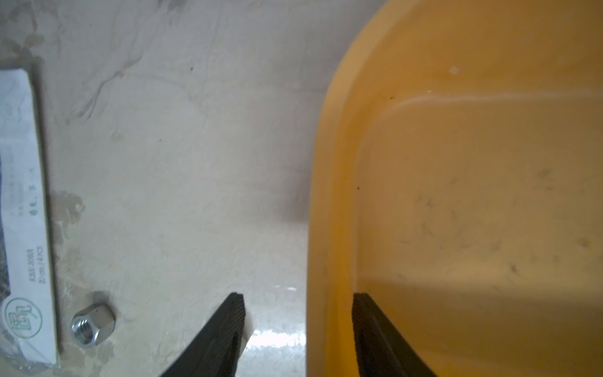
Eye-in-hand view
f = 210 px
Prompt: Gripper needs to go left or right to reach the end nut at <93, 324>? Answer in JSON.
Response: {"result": "left"}

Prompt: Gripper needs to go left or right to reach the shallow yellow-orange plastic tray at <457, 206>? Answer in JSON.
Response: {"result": "right"}

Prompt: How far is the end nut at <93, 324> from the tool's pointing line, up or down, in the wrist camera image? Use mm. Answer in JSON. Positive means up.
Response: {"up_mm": -60}

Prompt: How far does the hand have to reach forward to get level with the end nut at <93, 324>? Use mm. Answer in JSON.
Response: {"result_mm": 30}

